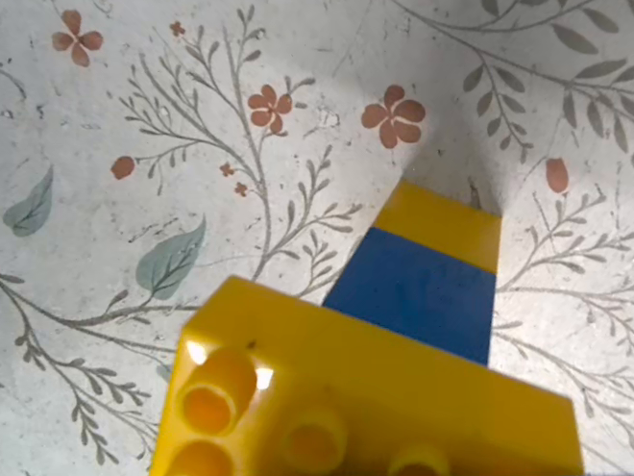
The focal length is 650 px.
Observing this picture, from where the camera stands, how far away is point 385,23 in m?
0.174

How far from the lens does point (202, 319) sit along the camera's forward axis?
9.9 centimetres

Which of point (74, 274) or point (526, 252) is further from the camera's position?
point (74, 274)

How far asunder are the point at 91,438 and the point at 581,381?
168mm

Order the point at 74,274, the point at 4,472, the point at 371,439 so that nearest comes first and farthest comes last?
1. the point at 371,439
2. the point at 74,274
3. the point at 4,472

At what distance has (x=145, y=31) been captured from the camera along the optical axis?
0.196 meters

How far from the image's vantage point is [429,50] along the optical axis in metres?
0.172

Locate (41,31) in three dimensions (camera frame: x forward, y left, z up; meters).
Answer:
(0.206, 0.075, 0.056)

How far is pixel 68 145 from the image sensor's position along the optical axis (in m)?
0.215

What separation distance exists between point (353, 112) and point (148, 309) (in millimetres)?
92

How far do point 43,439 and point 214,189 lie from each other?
0.113 metres

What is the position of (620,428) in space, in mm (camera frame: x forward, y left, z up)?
(190, -95, -56)

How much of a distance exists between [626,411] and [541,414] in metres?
0.121

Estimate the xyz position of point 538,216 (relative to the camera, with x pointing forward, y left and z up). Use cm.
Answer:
(17.7, -6.4, 0.6)

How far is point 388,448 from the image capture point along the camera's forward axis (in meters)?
0.090

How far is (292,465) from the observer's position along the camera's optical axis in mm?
95

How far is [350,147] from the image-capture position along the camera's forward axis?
7.40 inches

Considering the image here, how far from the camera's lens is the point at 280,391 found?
0.094 metres

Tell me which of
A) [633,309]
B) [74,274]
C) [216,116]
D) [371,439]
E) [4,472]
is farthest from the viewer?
[4,472]

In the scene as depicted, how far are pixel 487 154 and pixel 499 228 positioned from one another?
0.020 metres

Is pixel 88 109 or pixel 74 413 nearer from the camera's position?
pixel 88 109

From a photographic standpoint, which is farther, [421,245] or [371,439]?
[421,245]

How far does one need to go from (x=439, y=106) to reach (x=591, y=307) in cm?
7.1
